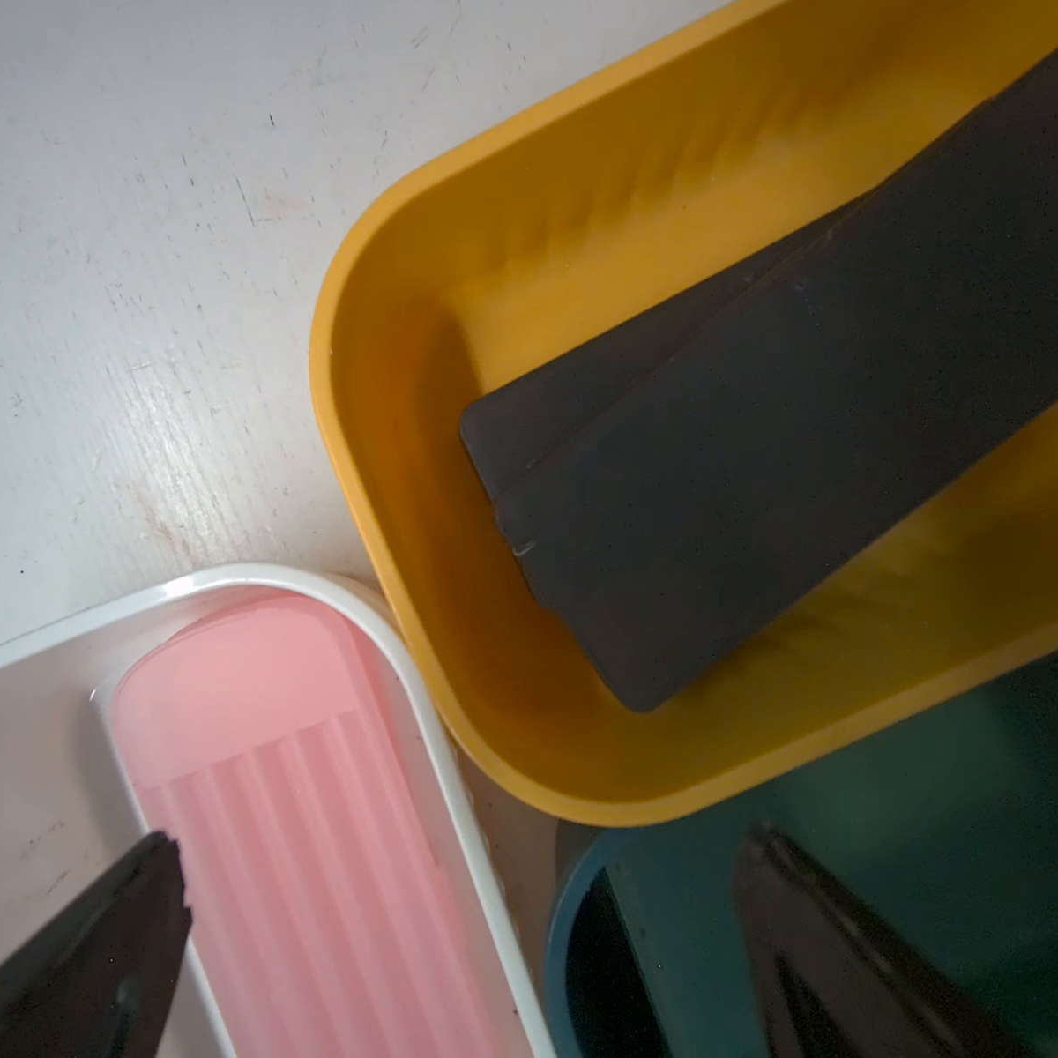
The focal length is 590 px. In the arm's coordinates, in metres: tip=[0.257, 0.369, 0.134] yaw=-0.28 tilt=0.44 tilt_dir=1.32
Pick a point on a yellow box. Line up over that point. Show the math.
Yellow box: at (688, 156)
Where the gripper would land: (463, 734)
Gap right in the image ≈ 0.070 m
Gap up in the image ≈ 0.158 m
Image right, in the arm's axes = (cos(yaw), sin(yaw)) = (cos(-0.28), sin(-0.28)) = (0.961, -0.276)
Image up, in the arm's axes = (-sin(yaw), cos(yaw)) = (0.276, 0.961)
Move = gap right × image right + gap up × image up = 0.070 × (0.961, -0.276) + 0.158 × (0.276, 0.961) = (0.111, 0.133) m
Target = tip + move = (0.257, 0.369) + (0.111, 0.133) = (0.368, 0.502) m
Length of the move = √(0.111² + 0.133²) = 0.173 m
Lined up before moving (within 0.02 m)? 0.173 ≥ 0.02, so no
